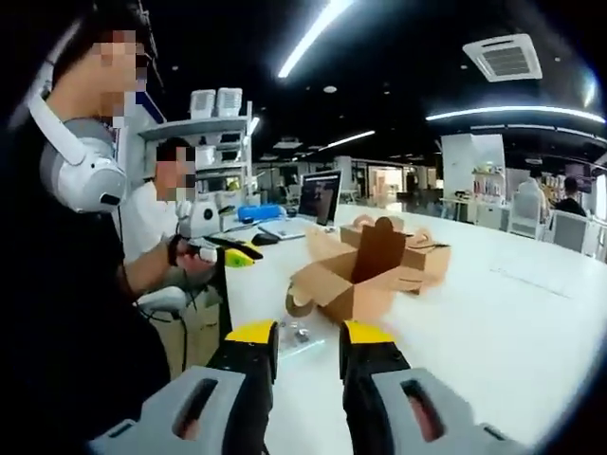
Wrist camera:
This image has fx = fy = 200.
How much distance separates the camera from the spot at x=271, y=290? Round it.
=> Around 15 inches.
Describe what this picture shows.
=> A gripper with two yellow-tipped fingers points across a white table in a large office, where cardboard boxes sit near a laptop and two people are on the left.
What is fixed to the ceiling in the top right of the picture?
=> A square white air conditioning unit
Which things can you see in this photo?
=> There are cardboard boxes, a laptop, a small clear plastic bag, a white table, shelves with white bins, ceiling lights, several people and a gripper with yellow-tipped fingers.
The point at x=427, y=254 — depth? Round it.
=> The camera is 12 inches from the point at x=427, y=254.
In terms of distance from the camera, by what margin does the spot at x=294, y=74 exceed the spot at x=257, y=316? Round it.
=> Just about 82 inches.
